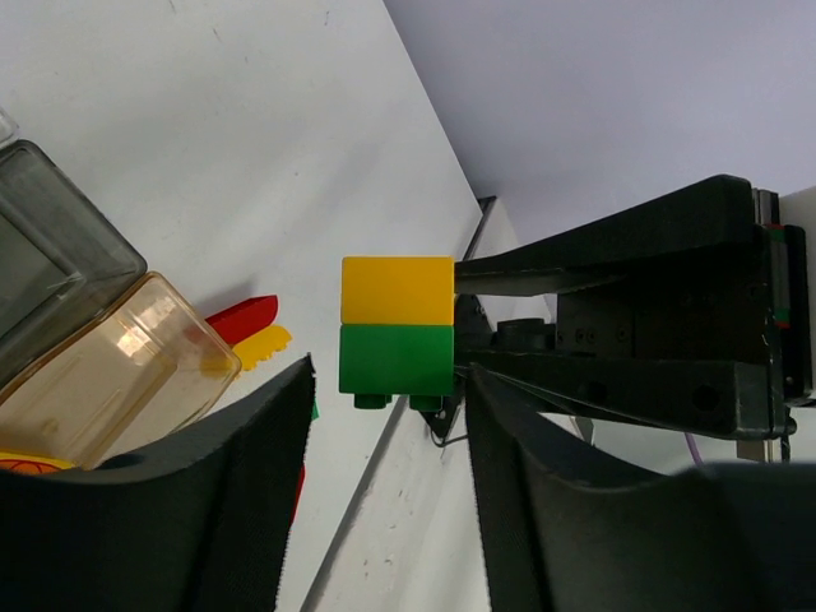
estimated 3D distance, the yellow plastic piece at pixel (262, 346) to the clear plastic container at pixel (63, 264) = 13.4 centimetres.
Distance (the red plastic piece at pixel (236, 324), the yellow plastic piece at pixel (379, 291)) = 24.0 centimetres.
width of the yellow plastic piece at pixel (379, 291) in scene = 1.9 centimetres.
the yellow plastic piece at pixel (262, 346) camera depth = 36.6 centimetres.
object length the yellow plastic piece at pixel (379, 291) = 3.1 centimetres.
